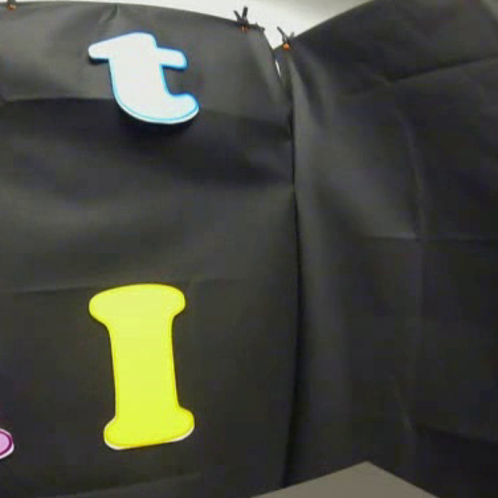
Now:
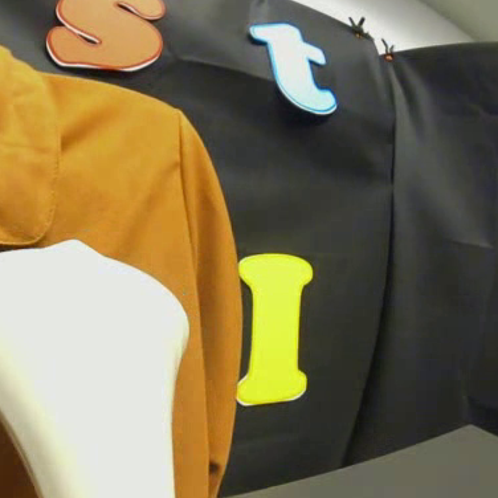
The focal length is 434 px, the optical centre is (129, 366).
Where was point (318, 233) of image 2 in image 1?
[193, 255]
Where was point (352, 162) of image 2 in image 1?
[233, 169]
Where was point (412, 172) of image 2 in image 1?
[316, 168]
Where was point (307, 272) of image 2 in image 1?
[178, 299]
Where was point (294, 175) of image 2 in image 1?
[151, 196]
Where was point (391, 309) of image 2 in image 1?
[308, 327]
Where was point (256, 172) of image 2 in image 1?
[106, 203]
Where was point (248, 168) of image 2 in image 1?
[95, 200]
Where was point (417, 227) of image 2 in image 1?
[327, 229]
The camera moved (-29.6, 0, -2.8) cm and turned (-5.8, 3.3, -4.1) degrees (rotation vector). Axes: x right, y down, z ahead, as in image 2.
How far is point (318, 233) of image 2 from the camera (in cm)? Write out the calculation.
Same point in image 1: (193, 255)
Lens distortion: too large to triangulate
Estimated depth ≈ 79.0 cm
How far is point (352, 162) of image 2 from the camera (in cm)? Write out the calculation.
Same point in image 1: (233, 169)
Lens distortion: too large to triangulate
Estimated depth ≈ 76.9 cm
